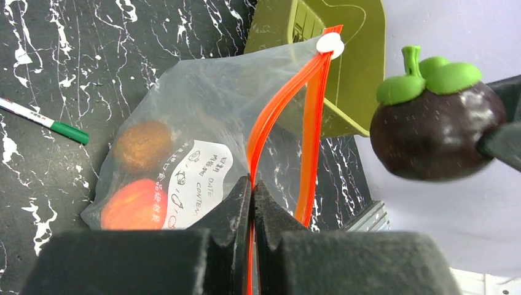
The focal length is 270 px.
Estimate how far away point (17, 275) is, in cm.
27.3
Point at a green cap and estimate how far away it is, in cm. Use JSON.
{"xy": [60, 127], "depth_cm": 30.9}
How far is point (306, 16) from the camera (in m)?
0.646
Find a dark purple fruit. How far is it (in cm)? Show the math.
Pixel: (427, 129)
Edge pixels: (433, 93), (445, 180)
Size in the image = √((445 - 433)² + (180 - 93)²) = 88 px
Actual size ≈ 4.3 cm
Depth = focal length × actual size / size in the image = 270 × 4.3 / 88 = 13.2 cm
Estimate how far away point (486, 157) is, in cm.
12.1
